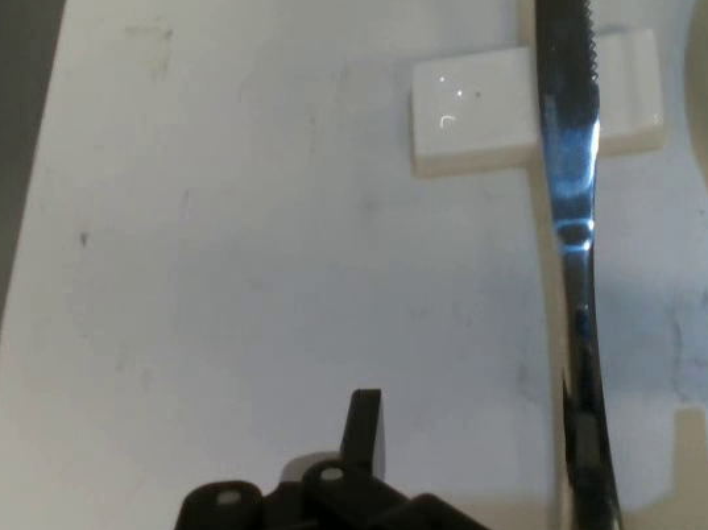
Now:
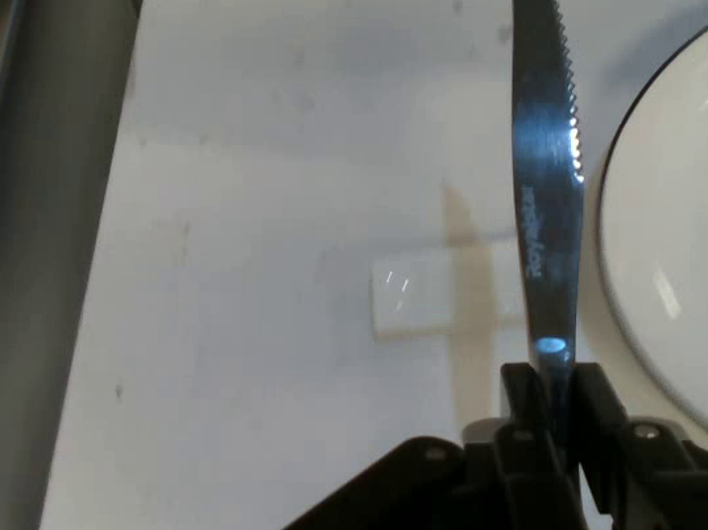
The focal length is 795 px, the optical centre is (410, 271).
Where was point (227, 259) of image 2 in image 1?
[221, 72]
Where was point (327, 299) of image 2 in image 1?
[353, 124]
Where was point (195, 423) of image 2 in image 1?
[182, 282]
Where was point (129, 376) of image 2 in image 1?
[98, 222]
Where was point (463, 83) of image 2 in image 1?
out of view
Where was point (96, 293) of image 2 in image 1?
[55, 118]
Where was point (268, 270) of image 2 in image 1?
[275, 87]
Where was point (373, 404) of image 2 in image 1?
[414, 258]
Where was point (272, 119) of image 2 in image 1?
out of view
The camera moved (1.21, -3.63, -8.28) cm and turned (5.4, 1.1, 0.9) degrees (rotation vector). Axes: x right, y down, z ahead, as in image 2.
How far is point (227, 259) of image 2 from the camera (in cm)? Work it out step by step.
In image 1: (221, 72)
Lens distortion: small
Without the rotation = (221, 72) rotated by (-5.4, -1.1, -0.9) degrees = (206, 152)
Parallax in y = 152 - 259 = -107 px
Pixels from centre = 152 - 271 = -119 px
Depth = (focal length * move down - pixels from centre * move ahead) / parallax = (795 * (-3.63) - (-119) * (-8.28)) / (-107) = (-2885.85 - 985.32) / (-107) = -3871.17 / (-107) = 36.2 cm
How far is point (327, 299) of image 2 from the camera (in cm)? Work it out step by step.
In image 1: (353, 124)
Lens distortion: small
Without the rotation = (353, 124) rotated by (-5.4, -1.1, -0.9) degrees = (337, 201)
Parallax in y = 201 - 299 = -98 px
Pixels from centre = 201 - 271 = -70 px
Depth = (focal length * move down - pixels from centre * move ahead) / parallax = (795 * (-3.63) - (-70) * (-8.28)) / (-98) = (-2885.85 - 579.6) / (-98) = -3465.45 / (-98) = 35.4 cm
